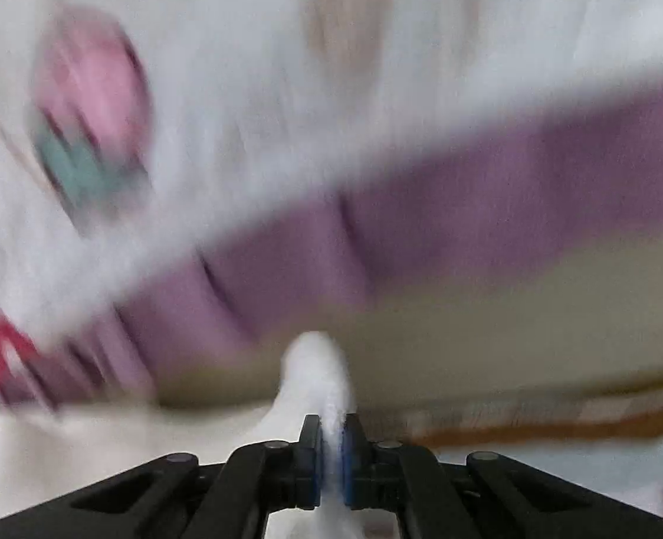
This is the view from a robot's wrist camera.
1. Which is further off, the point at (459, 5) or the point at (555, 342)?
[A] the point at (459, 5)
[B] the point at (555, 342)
B
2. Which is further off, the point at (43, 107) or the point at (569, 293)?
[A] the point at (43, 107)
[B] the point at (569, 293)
B
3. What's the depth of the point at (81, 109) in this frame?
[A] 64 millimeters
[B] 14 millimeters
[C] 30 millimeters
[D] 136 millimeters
D
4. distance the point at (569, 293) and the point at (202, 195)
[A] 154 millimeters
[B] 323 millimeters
A
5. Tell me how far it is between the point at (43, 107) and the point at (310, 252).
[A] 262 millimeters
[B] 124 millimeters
B
